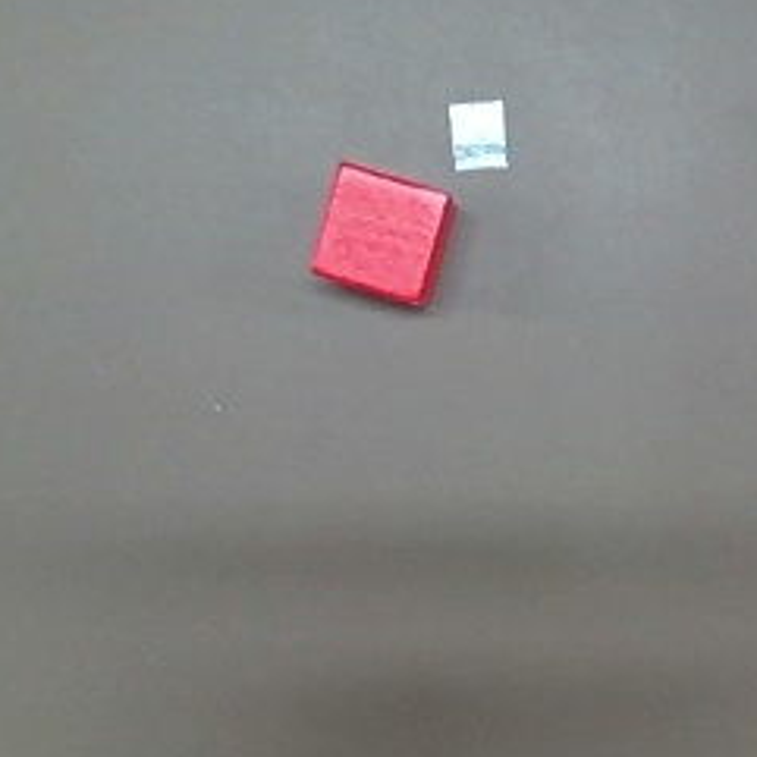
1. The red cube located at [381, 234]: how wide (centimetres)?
About 5.3 centimetres, judging by the image.
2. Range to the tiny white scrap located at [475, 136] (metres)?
The depth is 0.555 metres.
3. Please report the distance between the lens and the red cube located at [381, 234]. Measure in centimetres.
51.8 centimetres.
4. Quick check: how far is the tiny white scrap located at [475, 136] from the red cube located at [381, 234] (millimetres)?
It comes to 74 millimetres.
